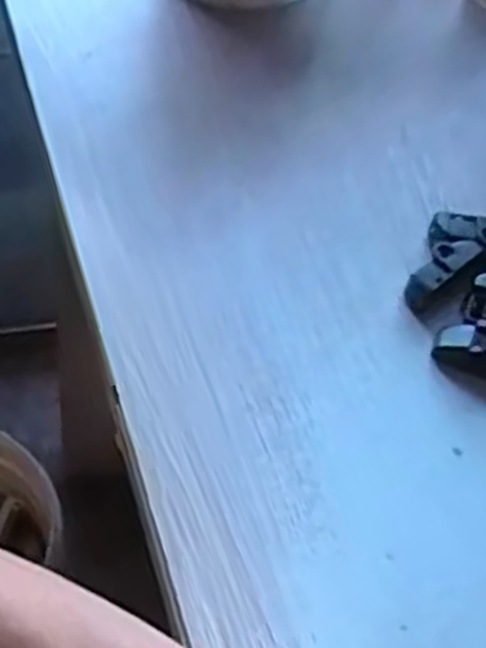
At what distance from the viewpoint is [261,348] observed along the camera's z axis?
0.444m

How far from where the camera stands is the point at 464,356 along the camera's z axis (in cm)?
44.0

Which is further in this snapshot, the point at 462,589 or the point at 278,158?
the point at 278,158

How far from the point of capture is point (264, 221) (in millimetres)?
497

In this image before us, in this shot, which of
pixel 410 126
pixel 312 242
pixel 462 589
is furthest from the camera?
pixel 410 126

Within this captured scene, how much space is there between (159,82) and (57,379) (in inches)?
29.63

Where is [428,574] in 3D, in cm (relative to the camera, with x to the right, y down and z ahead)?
(8.0, 10.8, 38.4)

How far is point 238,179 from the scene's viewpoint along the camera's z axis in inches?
20.21

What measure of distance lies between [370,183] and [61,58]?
0.190m

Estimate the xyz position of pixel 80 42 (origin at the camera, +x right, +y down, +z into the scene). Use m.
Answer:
(-0.097, -0.164, 0.541)

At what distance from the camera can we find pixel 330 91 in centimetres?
55.9

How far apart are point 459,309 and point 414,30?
23.3cm

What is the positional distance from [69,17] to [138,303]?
209 mm

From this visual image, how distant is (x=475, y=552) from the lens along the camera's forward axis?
1.290 feet

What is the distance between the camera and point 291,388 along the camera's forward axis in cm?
43.2

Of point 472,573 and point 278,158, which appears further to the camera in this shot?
point 278,158

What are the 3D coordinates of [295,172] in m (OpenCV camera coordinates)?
(0.028, -0.083, 0.519)

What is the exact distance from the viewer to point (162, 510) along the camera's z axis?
1.247 ft

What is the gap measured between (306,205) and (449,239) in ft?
0.256

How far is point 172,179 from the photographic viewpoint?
0.509 meters

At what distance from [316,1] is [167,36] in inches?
3.83

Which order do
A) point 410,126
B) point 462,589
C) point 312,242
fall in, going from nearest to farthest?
point 462,589
point 312,242
point 410,126

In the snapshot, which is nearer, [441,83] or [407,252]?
[407,252]
